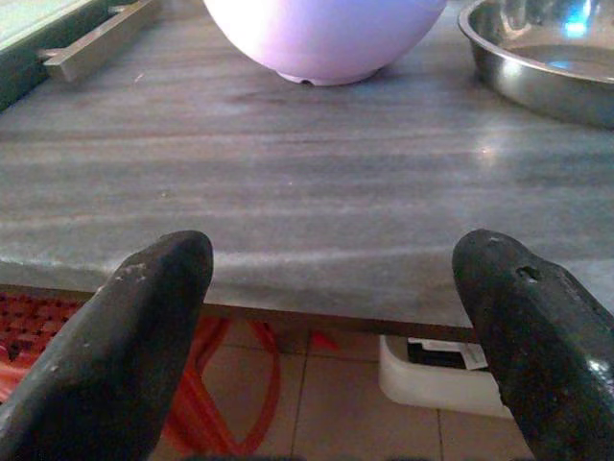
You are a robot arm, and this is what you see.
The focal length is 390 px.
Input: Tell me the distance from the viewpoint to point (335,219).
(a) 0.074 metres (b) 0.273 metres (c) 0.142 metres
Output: c
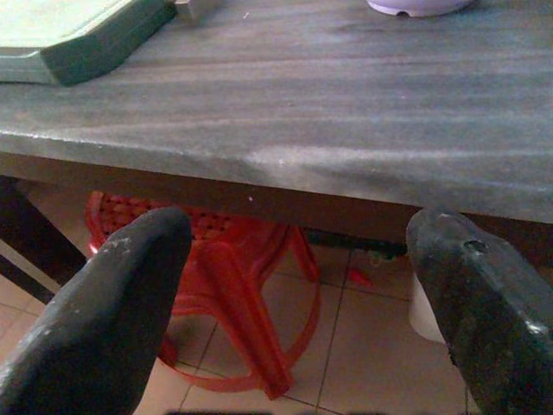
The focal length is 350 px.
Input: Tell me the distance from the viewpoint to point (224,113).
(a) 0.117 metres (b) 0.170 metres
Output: b
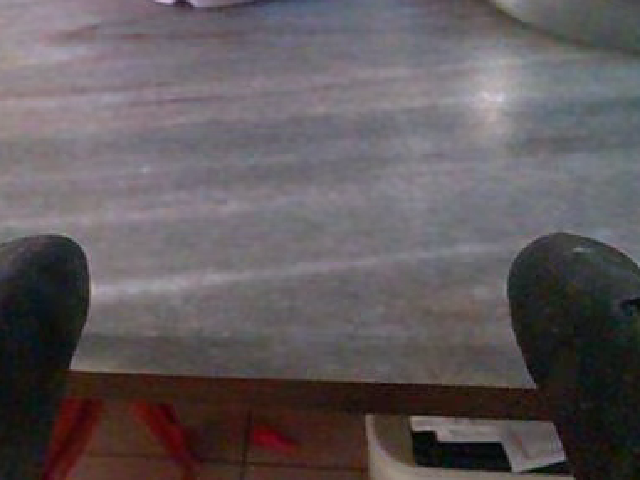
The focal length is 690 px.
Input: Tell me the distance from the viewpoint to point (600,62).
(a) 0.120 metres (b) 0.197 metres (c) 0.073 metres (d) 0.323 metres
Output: b
